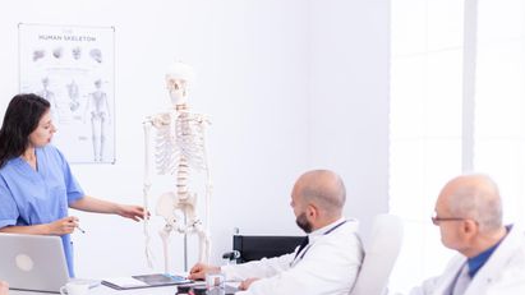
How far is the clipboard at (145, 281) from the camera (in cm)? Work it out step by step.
Edge pixels: (103, 285), (185, 277)
Actual size ≈ 32.5 cm
Size in pixels = √((185 − 103)² + (285 − 277)²) = 82 px
Focal length ≈ 780 px
Depth = focal length × actual size ÷ size in pixels = 780 × 32.5 ÷ 82 = 309.1 cm
